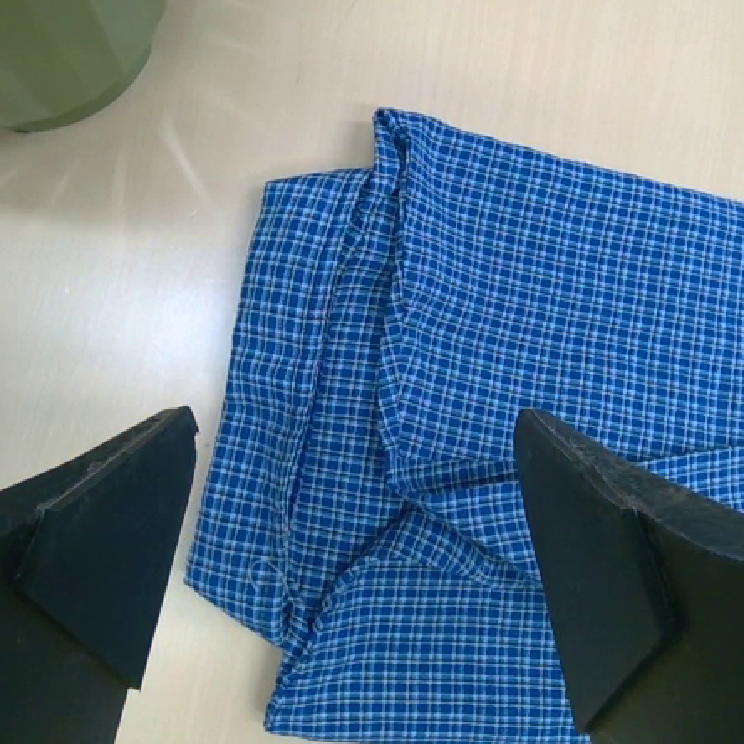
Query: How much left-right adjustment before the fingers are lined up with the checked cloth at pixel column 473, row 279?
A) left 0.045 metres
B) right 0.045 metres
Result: B
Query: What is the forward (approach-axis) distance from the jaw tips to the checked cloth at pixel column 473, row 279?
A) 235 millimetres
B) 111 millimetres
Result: B
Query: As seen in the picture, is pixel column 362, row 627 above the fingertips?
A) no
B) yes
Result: A
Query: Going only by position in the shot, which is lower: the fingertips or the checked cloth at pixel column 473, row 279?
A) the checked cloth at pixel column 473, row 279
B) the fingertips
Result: B
